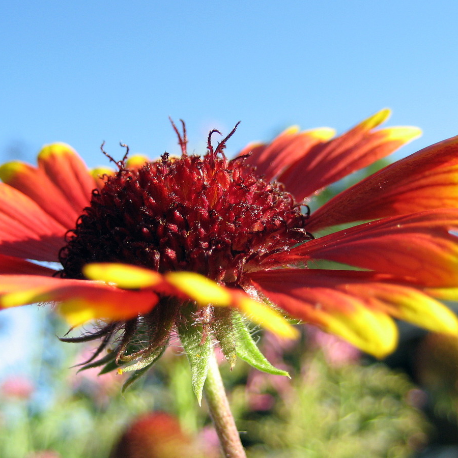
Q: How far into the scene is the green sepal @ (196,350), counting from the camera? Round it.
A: The green sepal @ (196,350) is at a depth of 6 cm.
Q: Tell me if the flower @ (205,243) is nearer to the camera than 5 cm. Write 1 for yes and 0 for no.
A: 0
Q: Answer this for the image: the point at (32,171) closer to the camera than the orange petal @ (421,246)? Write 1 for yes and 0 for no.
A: 0
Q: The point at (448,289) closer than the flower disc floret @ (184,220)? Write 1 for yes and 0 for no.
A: 1
